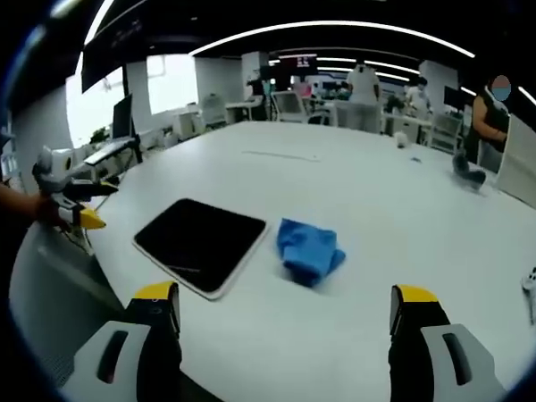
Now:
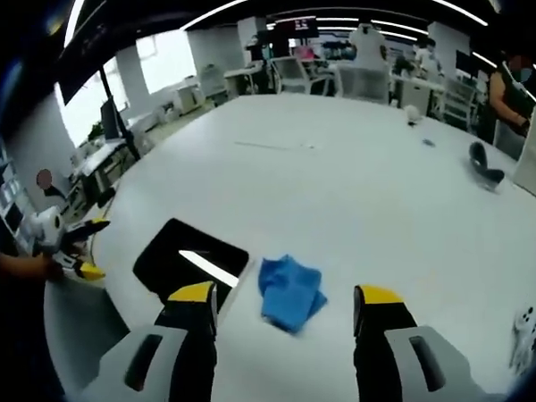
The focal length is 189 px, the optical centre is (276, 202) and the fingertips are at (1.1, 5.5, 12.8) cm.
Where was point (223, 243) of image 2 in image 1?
[239, 215]
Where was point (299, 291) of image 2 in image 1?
[319, 246]
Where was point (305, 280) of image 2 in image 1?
[322, 238]
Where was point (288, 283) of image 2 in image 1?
[307, 239]
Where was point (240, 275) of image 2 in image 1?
[257, 239]
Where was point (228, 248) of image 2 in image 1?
[244, 219]
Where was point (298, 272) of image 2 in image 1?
[315, 232]
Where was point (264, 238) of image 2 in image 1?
[278, 213]
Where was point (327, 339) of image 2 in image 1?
[351, 293]
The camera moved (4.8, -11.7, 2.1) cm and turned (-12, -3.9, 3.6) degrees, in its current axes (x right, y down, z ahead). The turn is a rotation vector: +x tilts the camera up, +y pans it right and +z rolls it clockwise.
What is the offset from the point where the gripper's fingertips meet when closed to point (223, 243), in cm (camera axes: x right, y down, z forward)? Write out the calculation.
In image 1: (239, 215)
Lens distortion: small
Corrected for the turn = (239, 215) rotated by (12, 3.9, -3.6) degrees = (252, 177)
Shift in y = 177 - 243 = -66 px
Pixels from centre = 177 - 202 = -25 px
Depth = (focal length * move down - pixels from centre * move ahead) / shift = (189 * (-11.7) - (-25) * 2.1) / (-66) = (-2211.3 - (-52.5)) / (-66) = -2158.8 / (-66) = 32.7 cm
Right of the camera ~ -9.6 cm
Down from the camera ~ 7.3 cm
From the fingertips = (right, down, depth) - fingertips = (-9.6, 7.3, 32.7) - (1.1, 5.5, 12.8) = (-10.7, 1.8, 19.9) cm
Between the fingers? no
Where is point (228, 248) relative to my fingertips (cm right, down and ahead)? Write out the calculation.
In image 1: (244, 219)
Lens distortion: small
Corrected for the turn = (244, 219) rotated by (12, 3.9, -3.6) degrees = (257, 181)
Shift in y = 181 - 248 = -67 px
Pixels from centre = 181 - 202 = -21 px
Depth = (focal length * move down - pixels from centre * move ahead) / shift = (189 * (-11.7) - (-21) * 2.1) / (-67) = (-2211.3 - (-44.1)) / (-67) = -2167.2 / (-67) = 32.3 cm
Right of the camera ~ -8.7 cm
Down from the camera ~ 8.2 cm
From the fingertips = (right, down, depth) - fingertips = (-8.7, 8.2, 32.3) - (1.1, 5.5, 12.8) = (-9.8, 2.7, 19.5) cm
Between the fingers? no
